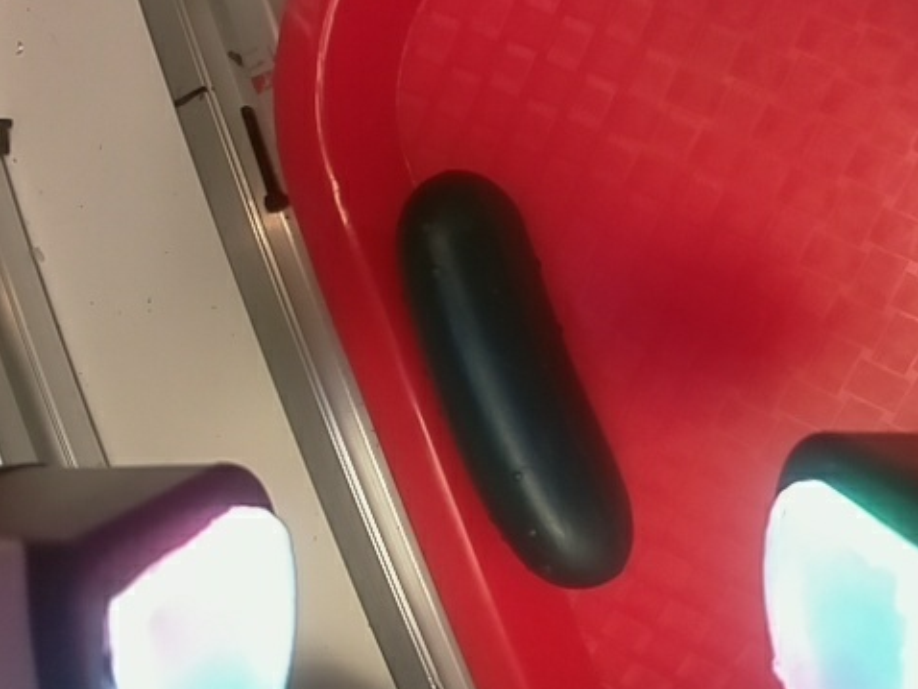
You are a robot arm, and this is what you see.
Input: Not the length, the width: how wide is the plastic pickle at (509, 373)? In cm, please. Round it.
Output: 2 centimeters.
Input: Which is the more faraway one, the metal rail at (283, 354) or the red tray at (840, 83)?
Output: The metal rail.
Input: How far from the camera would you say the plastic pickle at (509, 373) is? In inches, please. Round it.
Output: 4 inches.
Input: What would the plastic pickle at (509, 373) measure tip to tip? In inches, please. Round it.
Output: 3 inches.
